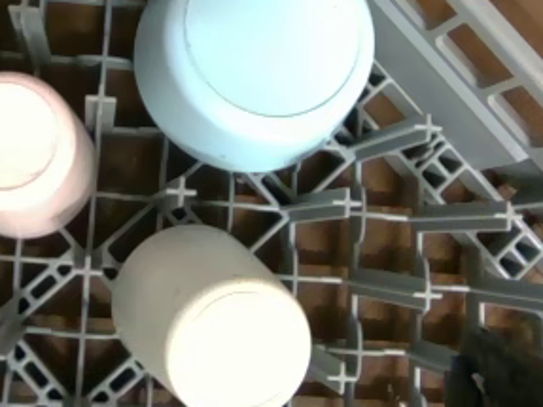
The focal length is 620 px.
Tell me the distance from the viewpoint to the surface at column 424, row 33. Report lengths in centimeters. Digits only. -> 34
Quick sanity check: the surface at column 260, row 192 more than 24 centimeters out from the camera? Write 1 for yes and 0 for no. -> 1
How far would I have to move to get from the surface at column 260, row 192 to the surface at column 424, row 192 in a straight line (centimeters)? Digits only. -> 10
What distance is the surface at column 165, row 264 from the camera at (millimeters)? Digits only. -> 266
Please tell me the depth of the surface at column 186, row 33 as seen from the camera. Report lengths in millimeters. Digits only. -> 267
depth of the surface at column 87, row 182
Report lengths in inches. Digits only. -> 11
